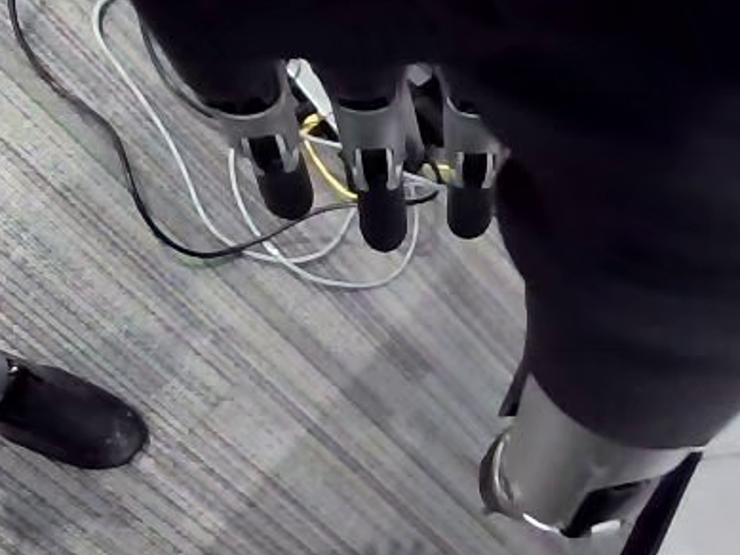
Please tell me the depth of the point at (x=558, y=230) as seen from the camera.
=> 2.6 inches
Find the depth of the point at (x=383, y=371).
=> 26.9 inches
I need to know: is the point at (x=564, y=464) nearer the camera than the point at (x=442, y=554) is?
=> yes
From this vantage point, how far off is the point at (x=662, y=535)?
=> 29.2 inches
